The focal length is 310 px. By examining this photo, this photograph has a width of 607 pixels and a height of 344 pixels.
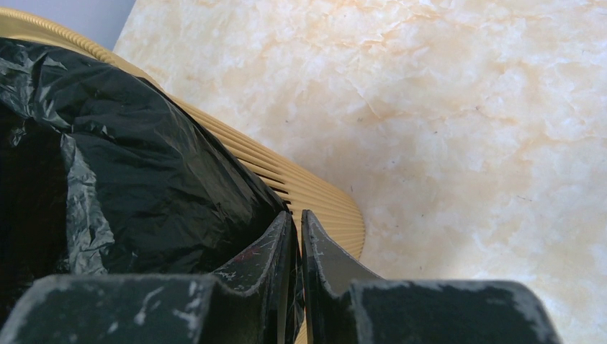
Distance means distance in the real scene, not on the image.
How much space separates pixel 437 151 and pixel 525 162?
8.0cm

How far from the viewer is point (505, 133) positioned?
0.310 meters

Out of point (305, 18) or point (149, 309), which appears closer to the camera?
point (149, 309)

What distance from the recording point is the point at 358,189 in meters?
0.364

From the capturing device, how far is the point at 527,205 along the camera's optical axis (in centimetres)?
29.2

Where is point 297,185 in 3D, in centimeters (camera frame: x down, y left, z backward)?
(1.0, 0.5, -22.6)

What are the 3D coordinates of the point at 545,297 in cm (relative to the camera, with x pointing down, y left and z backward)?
(11.2, -21.7, -27.5)

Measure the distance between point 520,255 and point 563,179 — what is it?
3.14 inches

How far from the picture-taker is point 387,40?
14.92 inches

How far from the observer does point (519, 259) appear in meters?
0.287

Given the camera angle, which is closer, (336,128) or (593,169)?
(593,169)

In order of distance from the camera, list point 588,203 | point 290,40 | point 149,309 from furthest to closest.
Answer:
point 290,40, point 588,203, point 149,309

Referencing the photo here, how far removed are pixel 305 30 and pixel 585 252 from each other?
0.397 m

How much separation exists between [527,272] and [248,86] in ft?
1.321

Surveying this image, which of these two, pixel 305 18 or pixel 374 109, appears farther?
pixel 305 18

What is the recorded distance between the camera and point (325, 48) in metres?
0.415

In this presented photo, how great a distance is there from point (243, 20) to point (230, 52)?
0.177 ft

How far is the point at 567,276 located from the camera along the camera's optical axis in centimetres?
27.1

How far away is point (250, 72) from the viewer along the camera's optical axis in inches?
18.24

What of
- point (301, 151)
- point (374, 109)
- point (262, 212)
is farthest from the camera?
point (301, 151)

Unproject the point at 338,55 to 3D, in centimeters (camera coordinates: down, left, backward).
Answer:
(-15.0, -4.6, -40.5)

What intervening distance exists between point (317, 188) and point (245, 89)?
0.848 feet

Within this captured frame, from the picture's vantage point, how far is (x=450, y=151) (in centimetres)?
32.9
